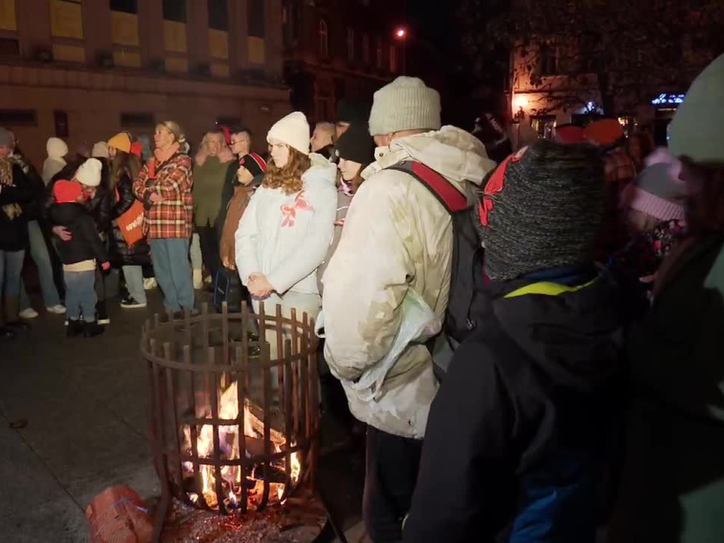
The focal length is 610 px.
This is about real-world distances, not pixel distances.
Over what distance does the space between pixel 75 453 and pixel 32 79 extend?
16880 millimetres

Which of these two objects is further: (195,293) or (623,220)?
(195,293)

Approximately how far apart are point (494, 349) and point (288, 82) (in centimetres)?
2919

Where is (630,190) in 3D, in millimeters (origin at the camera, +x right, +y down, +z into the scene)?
(1299, -394, 3054)

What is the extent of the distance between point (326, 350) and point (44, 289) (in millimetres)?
5724

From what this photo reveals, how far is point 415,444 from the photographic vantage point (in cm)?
266

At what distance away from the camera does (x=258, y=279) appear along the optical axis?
3.90 m

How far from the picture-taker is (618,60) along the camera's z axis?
13.6m

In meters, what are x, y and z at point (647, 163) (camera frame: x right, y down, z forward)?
(1.63, -0.62, 3.60)

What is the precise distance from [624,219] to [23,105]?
18.4 meters

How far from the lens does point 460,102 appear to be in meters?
46.1

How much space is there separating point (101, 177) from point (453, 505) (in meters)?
6.30

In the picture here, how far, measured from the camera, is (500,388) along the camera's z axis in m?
1.32

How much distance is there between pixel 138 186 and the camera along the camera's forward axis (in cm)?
666

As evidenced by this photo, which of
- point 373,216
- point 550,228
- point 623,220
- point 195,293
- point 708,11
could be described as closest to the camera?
point 550,228

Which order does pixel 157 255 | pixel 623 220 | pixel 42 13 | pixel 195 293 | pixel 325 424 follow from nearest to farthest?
pixel 623 220, pixel 325 424, pixel 157 255, pixel 195 293, pixel 42 13

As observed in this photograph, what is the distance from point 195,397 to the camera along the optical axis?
2.52 metres

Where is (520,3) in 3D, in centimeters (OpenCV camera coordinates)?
(392, -665, 1545)

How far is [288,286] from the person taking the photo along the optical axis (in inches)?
151

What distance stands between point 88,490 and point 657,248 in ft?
10.8

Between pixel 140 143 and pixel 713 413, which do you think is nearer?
pixel 713 413

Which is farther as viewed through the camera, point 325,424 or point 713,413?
point 325,424

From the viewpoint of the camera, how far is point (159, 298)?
7.85m
